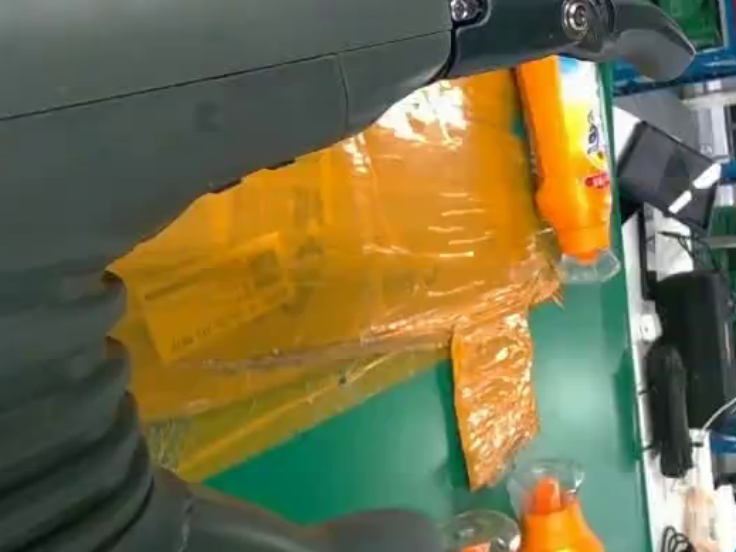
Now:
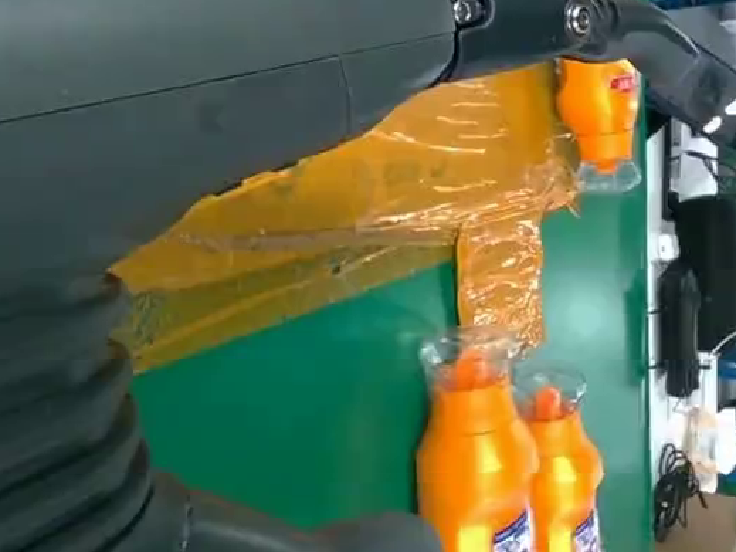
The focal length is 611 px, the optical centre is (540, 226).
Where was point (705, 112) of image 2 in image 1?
[675, 195]
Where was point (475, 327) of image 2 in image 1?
[472, 424]
